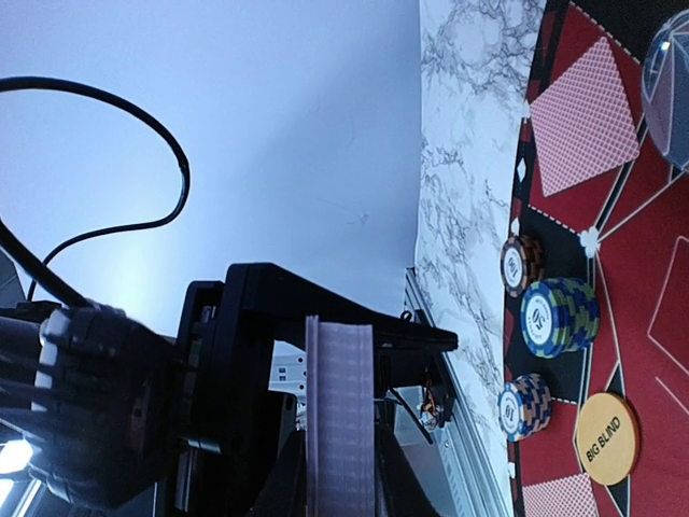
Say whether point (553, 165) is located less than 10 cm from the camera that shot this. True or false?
False
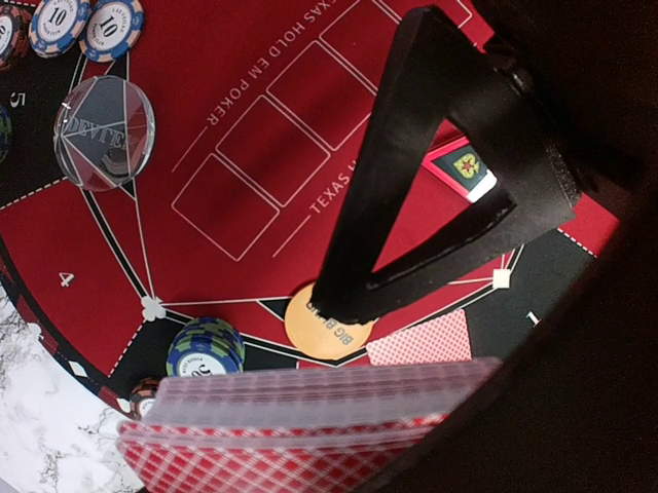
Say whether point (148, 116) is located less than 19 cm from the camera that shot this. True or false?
True
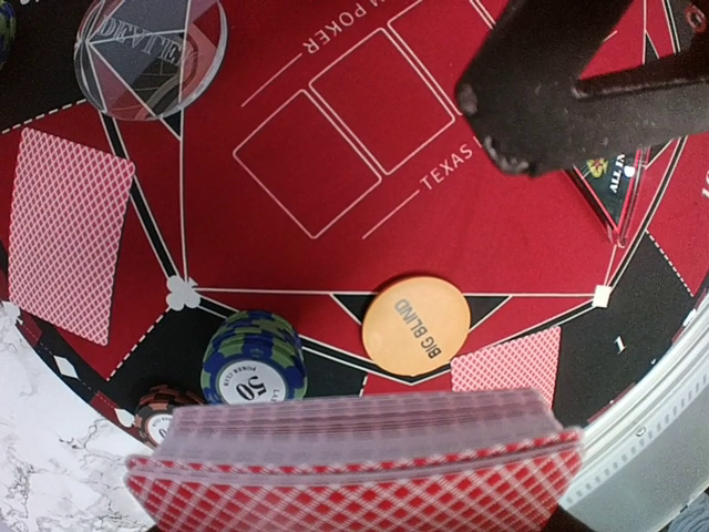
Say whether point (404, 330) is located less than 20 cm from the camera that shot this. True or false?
True
